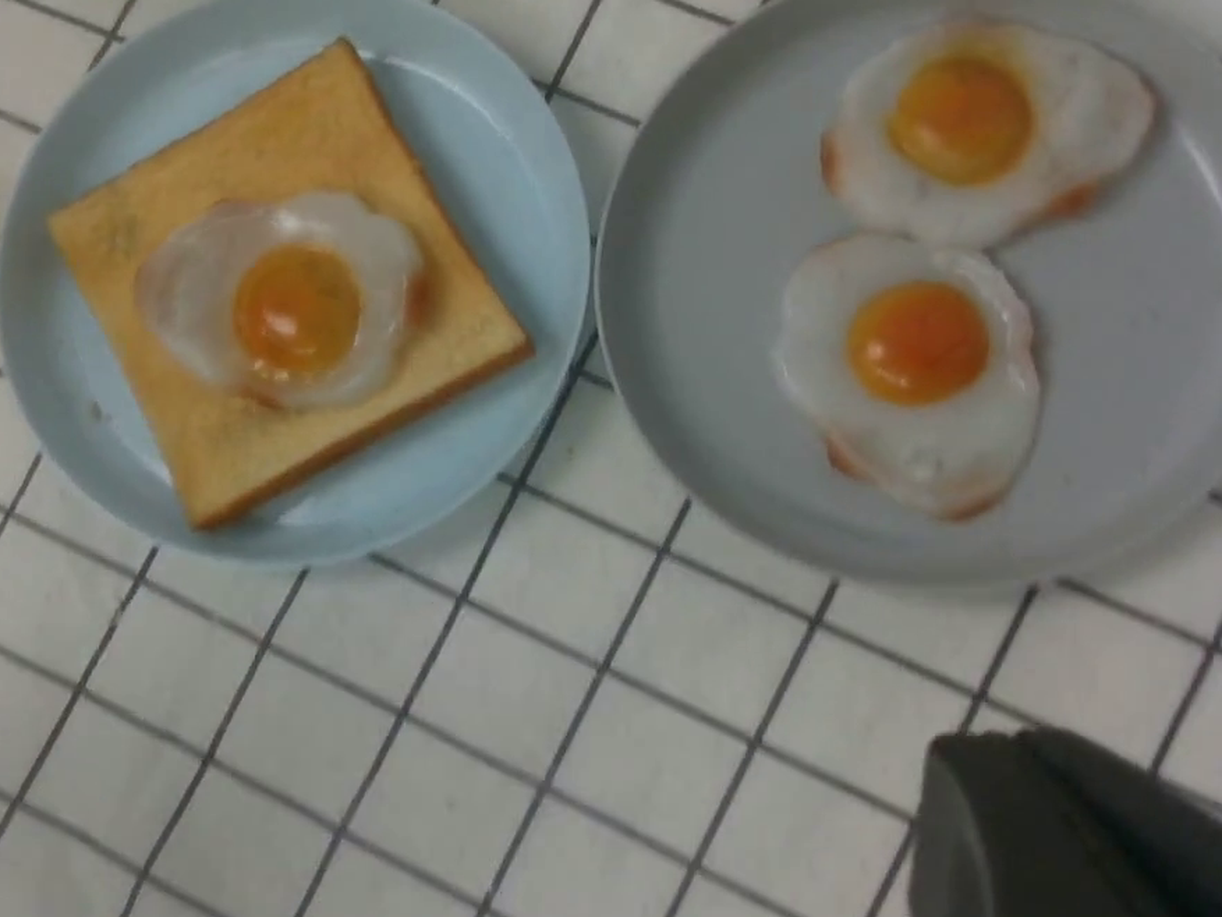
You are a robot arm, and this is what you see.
<question>how far away is the plate located at <74, 389> from the camera in this shot
A rough figure will do.</question>
<answer>41 cm.</answer>
<question>What is the depth value of the toast located at <243, 445>? A rough figure will do.</question>
<answer>38 cm.</answer>
<question>How wide must the gripper open to fit around the egg located at <282, 298>? A rough figure will do.</question>
<answer>8 cm.</answer>
